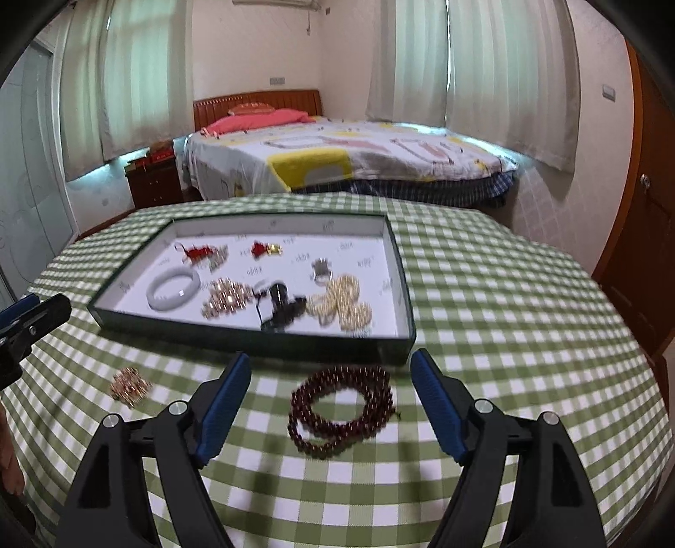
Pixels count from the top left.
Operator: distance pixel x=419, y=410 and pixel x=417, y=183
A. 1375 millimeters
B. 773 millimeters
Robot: B. 773 millimeters
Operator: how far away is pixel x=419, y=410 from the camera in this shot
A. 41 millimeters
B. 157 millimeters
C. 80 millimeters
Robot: B. 157 millimeters
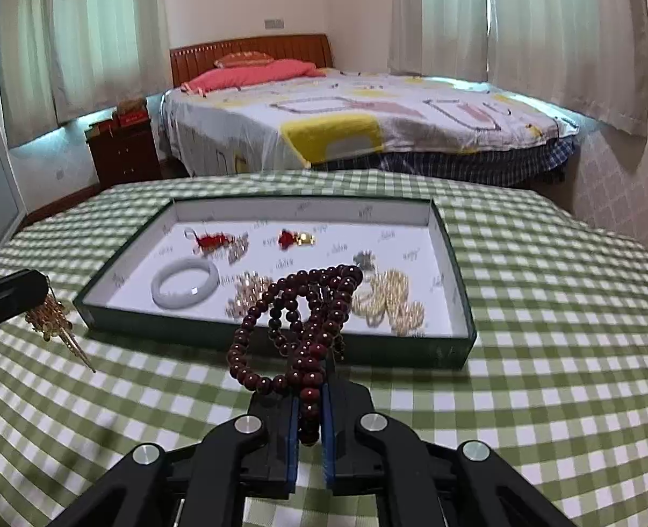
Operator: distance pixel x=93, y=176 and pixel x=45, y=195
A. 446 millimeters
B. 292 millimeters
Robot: A. 446 millimeters
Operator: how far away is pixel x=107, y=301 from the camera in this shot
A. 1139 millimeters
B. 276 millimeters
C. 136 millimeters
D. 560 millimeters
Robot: B. 276 millimeters
